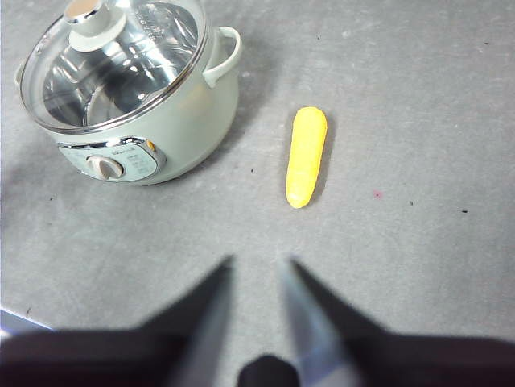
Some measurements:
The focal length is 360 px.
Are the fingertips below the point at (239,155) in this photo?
Yes
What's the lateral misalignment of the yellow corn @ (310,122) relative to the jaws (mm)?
Right: 55 millimeters
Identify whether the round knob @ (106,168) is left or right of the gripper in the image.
Left
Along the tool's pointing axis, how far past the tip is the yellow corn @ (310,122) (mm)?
329 millimeters
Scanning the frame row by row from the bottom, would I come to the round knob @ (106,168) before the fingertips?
No
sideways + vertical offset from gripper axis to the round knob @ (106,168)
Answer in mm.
Left: 175 millimeters; down: 50 millimeters
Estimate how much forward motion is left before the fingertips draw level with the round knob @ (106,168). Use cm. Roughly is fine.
28 centimeters
